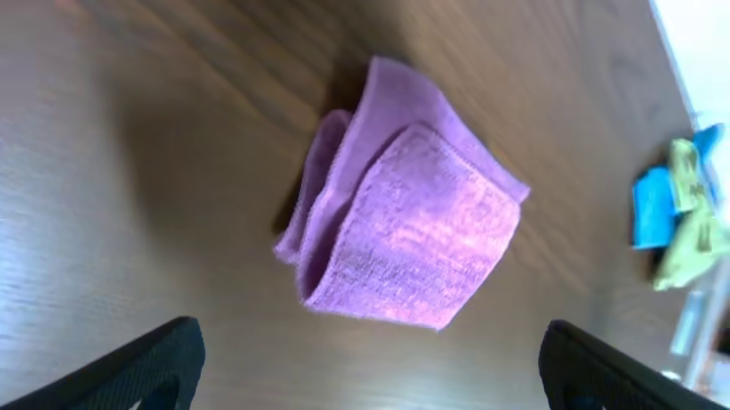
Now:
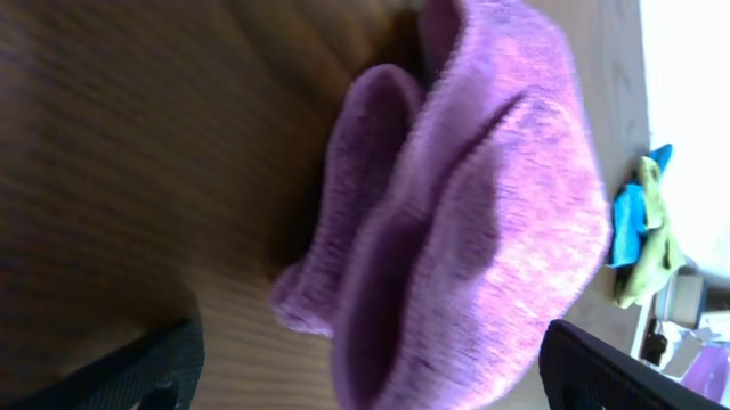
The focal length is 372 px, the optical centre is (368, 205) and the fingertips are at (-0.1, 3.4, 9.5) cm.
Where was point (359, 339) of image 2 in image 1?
[313, 264]
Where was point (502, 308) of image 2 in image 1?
[426, 257]
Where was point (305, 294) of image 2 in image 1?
[288, 243]
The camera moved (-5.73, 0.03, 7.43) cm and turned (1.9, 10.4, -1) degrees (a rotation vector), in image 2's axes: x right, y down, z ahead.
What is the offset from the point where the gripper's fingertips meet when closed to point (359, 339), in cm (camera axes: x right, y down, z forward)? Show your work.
In image 1: (313, 264)
Lens distortion: small
Without the rotation = (313, 264) rotated by (-1.9, -10.4, 1) degrees = (240, 278)
Parallax in x = 240 - 359 = -119 px
Pixels from centre = 240 - 368 = -128 px
Depth = (focal length * move right - pixels from centre * move ahead) / parallax = (372 * (-5.73) - (-128) * 7.43) / (-119) = (-2131.56 - (-951.04)) / (-119) = -1180.52 / (-119) = 9.9 cm
Right of the camera = (x - centre x) * depth / focal length = (359 - 368) * 9.9 / 372 = -0.2 cm
Down from the camera = (y - centre y) * depth / focal length = (339 - 205) * 9.9 / 372 = 3.6 cm
From the fingertips = (right, down, depth) - fingertips = (-0.2, 3.6, 9.9) - (-0.1, 3.4, 9.5) = (-0.1, 0.2, 0.4) cm
Between the fingers? yes
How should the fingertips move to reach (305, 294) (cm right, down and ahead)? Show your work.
In image 1: (288, 243)
Lens distortion: small
Without the rotation = (288, 243) rotated by (-1.9, -10.4, 1) degrees = (212, 256)
Parallax in x = 212 - 305 = -93 px
Pixels from centre = 212 - 368 = -156 px
Depth = (focal length * move right - pixels from centre * move ahead) / parallax = (372 * (-5.73) - (-156) * 7.43) / (-93) = (-2131.56 - (-1159.08)) / (-93) = -972.48 / (-93) = 10.5 cm
Right of the camera = (x - centre x) * depth / focal length = (305 - 368) * 10.5 / 372 = -1.8 cm
Down from the camera = (y - centre y) * depth / focal length = (294 - 205) * 10.5 / 372 = 2.5 cm
From the fingertips = (right, down, depth) - fingertips = (-1.8, 2.5, 10.5) - (-0.1, 3.4, 9.5) = (-1.7, -0.9, 1.0) cm
Between the fingers? maybe
